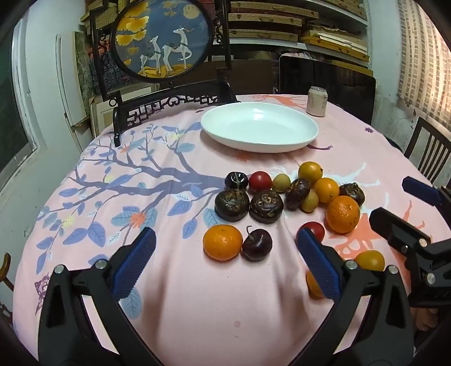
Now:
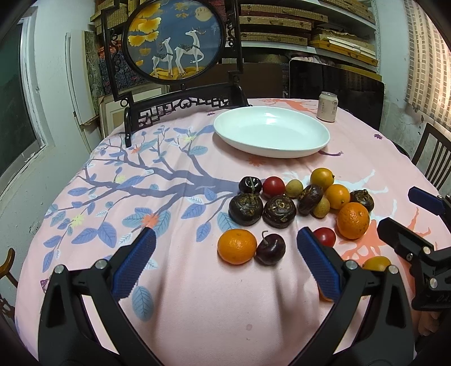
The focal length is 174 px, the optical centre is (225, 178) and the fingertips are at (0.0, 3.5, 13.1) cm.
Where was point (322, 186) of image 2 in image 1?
[310, 180]
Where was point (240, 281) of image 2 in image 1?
[226, 277]
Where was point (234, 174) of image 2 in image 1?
[221, 170]
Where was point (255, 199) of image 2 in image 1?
[240, 194]
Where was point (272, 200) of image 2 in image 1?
[258, 195]
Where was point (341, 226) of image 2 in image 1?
[330, 220]
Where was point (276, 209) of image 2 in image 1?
[262, 204]
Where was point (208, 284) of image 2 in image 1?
[194, 280]
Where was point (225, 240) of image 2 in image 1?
[210, 236]
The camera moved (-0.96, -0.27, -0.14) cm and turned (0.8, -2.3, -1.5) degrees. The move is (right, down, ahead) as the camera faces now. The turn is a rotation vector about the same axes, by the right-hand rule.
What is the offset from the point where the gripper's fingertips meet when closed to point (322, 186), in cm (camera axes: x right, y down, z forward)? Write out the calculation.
Same point in image 1: (310, 180)
Lens distortion: too large to triangulate
Depth ≈ 21.7 cm
Right of the camera ≈ 13.7 cm
Down from the camera ≈ 1.1 cm
From the fingertips = (right, down, depth) − fingertips = (13.7, 1.1, 21.7) − (0.0, 3.5, 13.1) = (13.7, -2.4, 8.6) cm
If I closed now, would that point be between the fingertips? no
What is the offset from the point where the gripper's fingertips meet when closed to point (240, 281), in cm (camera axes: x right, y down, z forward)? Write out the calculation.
Same point in image 1: (226, 277)
Lens distortion: too large to triangulate
Depth ≈ 14.5 cm
Right of the camera ≈ 1.4 cm
Down from the camera ≈ 9.9 cm
From the fingertips = (right, down, depth) − fingertips = (1.4, 9.9, 14.5) − (0.0, 3.5, 13.1) = (1.4, 6.4, 1.4) cm
If I closed now, would that point be between the fingertips? no
